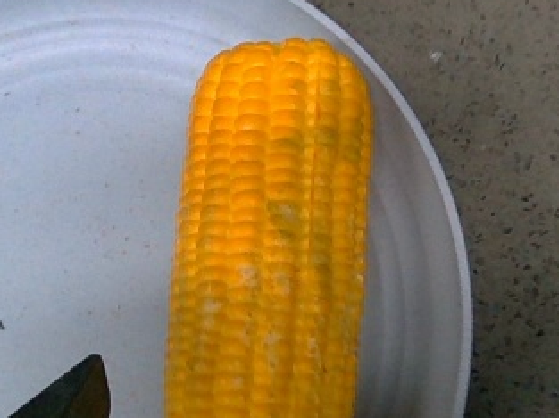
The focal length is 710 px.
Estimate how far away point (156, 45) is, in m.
0.231
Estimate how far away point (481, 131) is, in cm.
23.2
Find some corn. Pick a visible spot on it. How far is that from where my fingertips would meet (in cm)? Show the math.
Where the fingertips would meet: pixel (385, 373), depth ≈ 10.0 cm
Corn: pixel (266, 284), depth ≈ 16.7 cm
Forward = object depth − fingertip depth = 16.7 − 10.0 = 6.7 cm
Right of the fingertips ≈ -2.3 cm
Down from the fingertips ≈ -0.6 cm
Distance = √(forward² + right² + down²) = √(6.7² + (-2.3)² + (-0.6)²) = 7.1 cm
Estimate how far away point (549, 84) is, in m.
0.236
